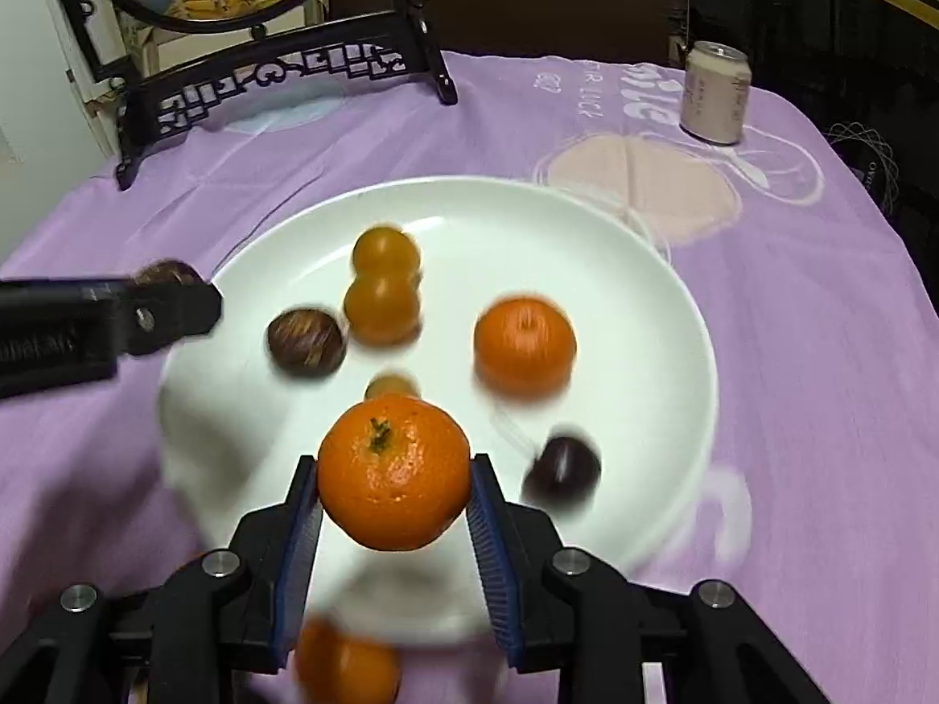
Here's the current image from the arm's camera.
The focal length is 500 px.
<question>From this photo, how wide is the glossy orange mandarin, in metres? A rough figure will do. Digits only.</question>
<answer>0.04</answer>
